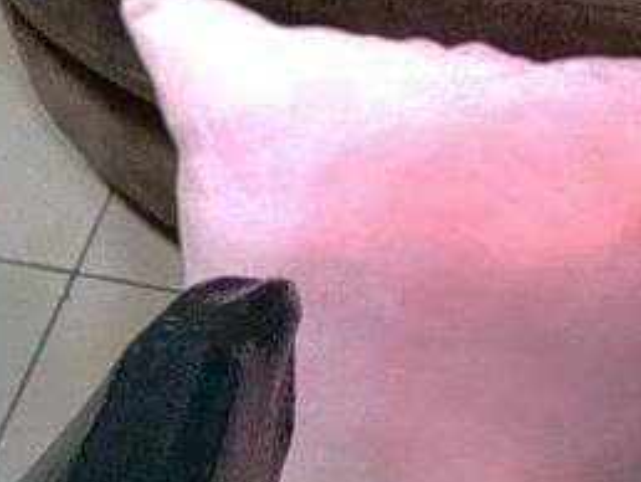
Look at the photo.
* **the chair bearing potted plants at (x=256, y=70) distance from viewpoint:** not in the image
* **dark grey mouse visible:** no
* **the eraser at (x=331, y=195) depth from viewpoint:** not found
